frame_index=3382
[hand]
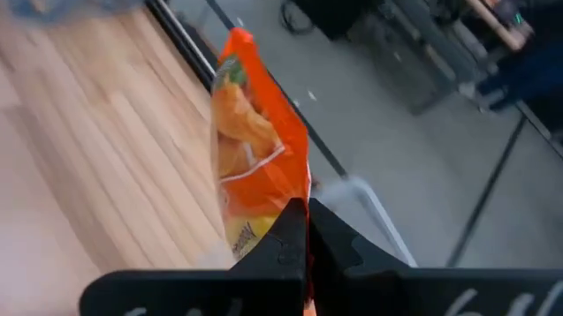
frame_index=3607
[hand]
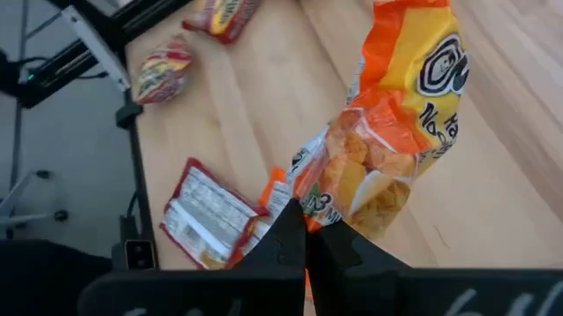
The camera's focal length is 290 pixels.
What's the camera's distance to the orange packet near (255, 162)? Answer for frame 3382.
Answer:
approx. 0.12 m
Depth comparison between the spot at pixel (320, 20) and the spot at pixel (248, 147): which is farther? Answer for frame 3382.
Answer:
the spot at pixel (320, 20)
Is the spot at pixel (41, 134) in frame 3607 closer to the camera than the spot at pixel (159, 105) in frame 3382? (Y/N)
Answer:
N
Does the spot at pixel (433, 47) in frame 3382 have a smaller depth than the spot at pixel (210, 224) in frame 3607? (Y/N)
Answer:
N
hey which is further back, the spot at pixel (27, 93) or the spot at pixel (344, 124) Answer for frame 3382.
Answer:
the spot at pixel (344, 124)
